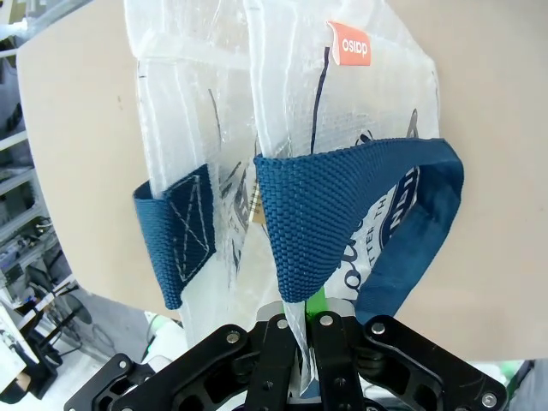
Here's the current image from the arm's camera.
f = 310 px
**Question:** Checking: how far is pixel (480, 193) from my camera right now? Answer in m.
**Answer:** About 0.305 meters.

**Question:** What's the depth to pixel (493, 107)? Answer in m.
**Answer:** About 0.260 meters.

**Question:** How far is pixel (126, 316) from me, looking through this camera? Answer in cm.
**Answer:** About 233.3 centimeters.

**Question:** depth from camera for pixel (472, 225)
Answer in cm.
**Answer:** About 32.4 centimeters.

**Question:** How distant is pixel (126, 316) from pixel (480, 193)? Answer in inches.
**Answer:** About 105.6 inches.

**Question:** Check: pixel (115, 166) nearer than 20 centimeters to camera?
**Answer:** No.

